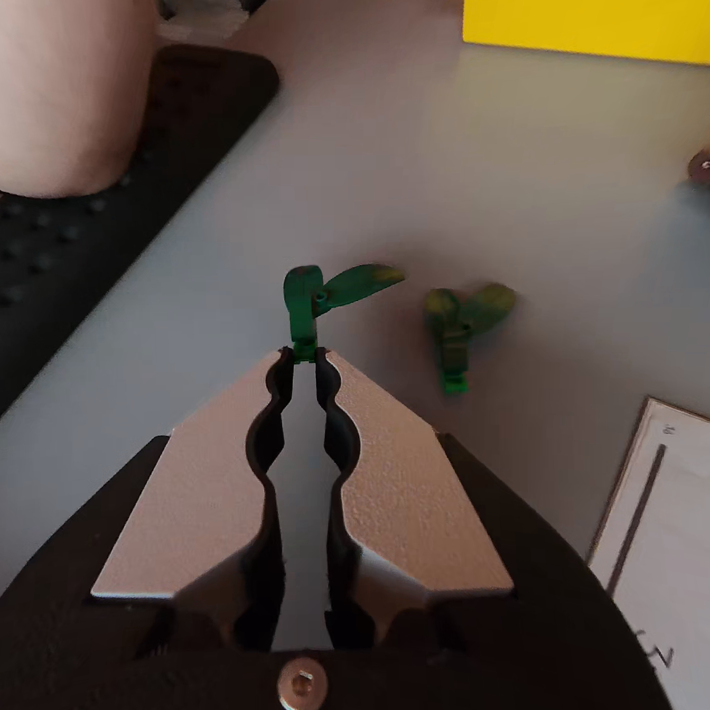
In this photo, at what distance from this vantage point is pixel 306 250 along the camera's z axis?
22.0 centimetres

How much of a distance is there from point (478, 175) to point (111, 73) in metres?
0.182

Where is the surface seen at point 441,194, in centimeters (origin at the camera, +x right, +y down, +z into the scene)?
(4.1, -7.9, 23.0)

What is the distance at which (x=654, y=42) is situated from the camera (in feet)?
0.844

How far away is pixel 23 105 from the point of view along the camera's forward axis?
0.599 feet

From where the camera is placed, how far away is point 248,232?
23.0cm

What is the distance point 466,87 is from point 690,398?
21.0cm

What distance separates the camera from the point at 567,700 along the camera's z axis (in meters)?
0.052

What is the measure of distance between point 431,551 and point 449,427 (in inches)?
3.91

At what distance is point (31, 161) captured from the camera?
0.199 meters

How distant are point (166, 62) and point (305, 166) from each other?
5.19 inches

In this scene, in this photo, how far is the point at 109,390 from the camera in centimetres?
18.6

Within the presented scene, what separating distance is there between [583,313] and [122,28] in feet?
0.758

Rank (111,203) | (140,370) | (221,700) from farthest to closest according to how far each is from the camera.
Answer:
1. (111,203)
2. (140,370)
3. (221,700)

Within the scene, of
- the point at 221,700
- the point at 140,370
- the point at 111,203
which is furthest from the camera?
the point at 111,203

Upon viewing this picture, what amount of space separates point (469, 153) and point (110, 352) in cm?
21.2

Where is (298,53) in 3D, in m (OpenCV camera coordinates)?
(-0.044, -0.208, 0.314)

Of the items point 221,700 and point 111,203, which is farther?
point 111,203

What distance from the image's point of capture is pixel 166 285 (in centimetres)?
21.5

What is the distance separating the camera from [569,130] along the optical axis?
0.245 m

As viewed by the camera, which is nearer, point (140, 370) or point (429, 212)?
point (140, 370)

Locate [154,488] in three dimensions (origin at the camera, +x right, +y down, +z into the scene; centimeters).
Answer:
(-3.9, 2.6, 7.6)
